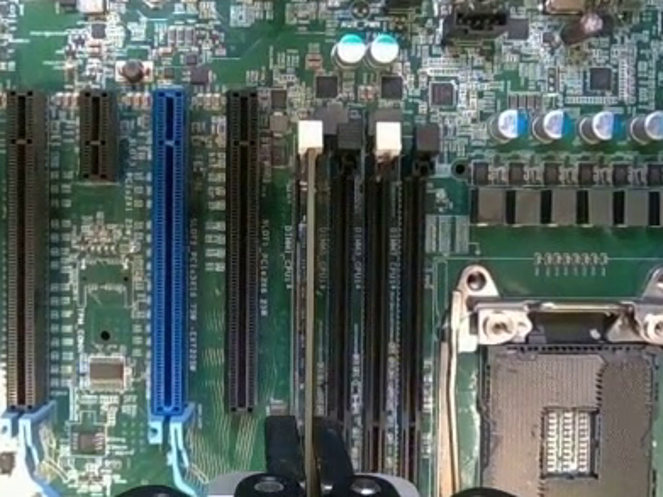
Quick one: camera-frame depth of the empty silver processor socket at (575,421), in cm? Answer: It's roughly 20.3 cm from the lens.
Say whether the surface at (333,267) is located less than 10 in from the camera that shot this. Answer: Yes
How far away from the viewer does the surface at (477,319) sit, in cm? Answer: The depth is 19.5 cm.
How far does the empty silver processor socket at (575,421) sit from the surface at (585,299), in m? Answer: About 0.036 m.
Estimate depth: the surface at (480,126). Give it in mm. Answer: Roughly 198 mm.
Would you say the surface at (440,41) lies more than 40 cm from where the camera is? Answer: No
